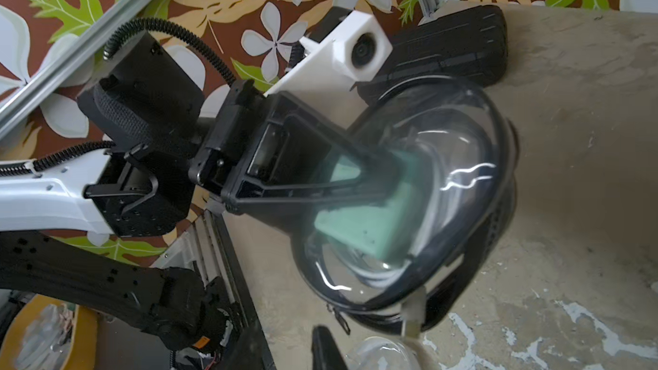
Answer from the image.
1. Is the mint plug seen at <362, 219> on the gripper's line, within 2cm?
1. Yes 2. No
2
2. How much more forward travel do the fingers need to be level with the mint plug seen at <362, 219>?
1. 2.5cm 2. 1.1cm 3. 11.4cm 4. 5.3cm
4
